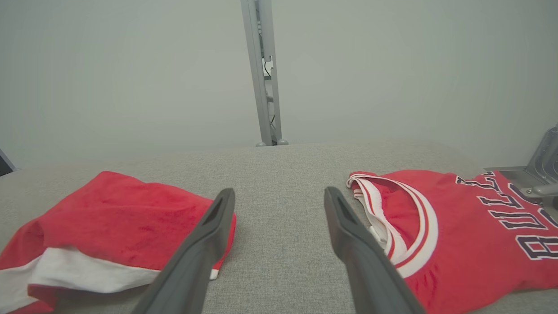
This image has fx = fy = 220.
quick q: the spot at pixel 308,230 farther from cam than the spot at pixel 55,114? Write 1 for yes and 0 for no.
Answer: 0
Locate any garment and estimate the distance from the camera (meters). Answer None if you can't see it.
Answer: 114,211, 0.195 m
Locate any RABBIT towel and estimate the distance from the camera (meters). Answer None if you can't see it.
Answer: None
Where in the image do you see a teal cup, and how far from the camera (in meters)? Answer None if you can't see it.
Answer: None
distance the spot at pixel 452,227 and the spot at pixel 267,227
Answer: About 0.186 m.
